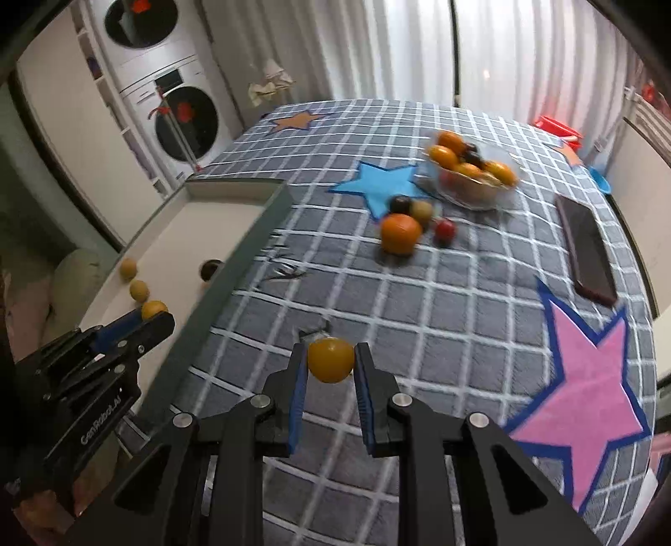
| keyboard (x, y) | not in the image |
| checked cloth pixel | column 440, row 315 |
| sensor-to-surface at column 392, row 362 distance | 181 mm |
| the surface at column 529, row 344–the small red fruit seen at column 445, row 229 distance | 130 mm |
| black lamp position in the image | no black lamp visible |
| the surface at column 260, row 240 depth value | 260 mm |
